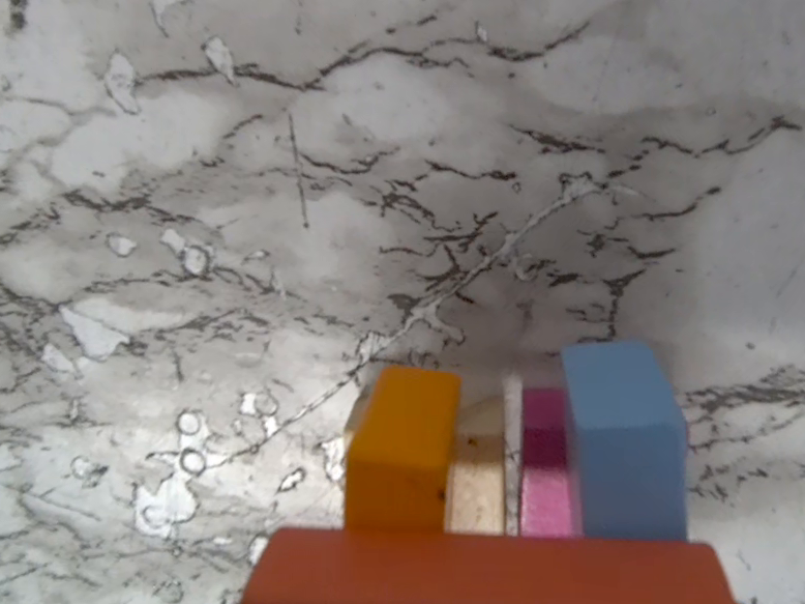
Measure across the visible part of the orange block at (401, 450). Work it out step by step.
Actual size ≈ 1.5 cm
Opposite edges: (348, 444), (452, 457)
Size in pixels = √((452 − 348)² + (457 − 444)²) = 105 px
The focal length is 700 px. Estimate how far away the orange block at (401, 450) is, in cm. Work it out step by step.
Depth = focal length × actual size / size in pixels = 700 × 1.5 / 105 = 10.0 cm
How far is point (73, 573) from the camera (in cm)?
15.0
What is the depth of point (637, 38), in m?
0.122
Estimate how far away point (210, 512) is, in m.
0.146
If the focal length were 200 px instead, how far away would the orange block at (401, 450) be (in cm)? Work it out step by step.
Depth = focal length × actual size / size in pixels = 200 × 1.5 / 105 = 2.9 cm
